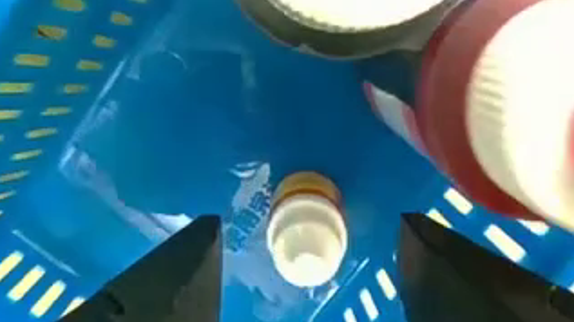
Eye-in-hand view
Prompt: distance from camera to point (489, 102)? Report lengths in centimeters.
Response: 6.7 cm

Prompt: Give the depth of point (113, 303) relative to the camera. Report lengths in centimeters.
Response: 7.2 cm

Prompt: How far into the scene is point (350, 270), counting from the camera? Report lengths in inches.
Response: 6.6 in

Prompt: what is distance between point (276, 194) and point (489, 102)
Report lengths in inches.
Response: 3.6 in

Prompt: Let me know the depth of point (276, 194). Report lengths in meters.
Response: 0.155 m

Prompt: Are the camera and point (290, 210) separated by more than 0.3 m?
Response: no

